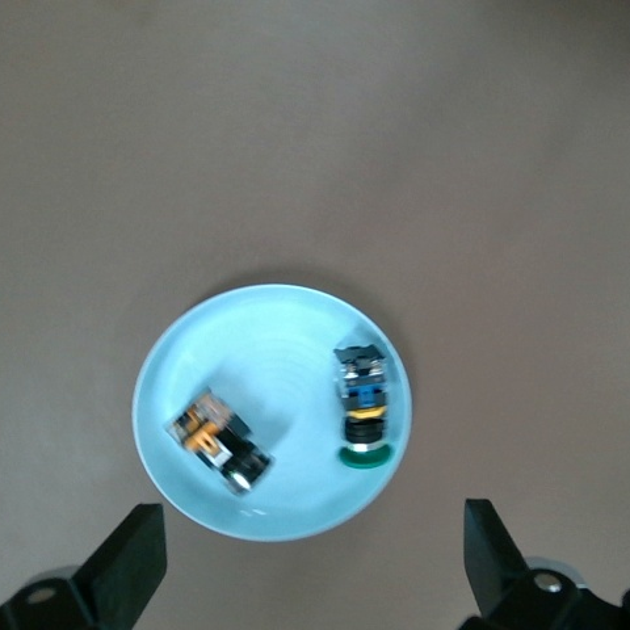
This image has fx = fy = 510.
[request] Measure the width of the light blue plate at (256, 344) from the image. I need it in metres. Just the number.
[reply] 0.185
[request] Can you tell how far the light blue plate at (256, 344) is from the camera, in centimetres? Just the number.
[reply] 34.7
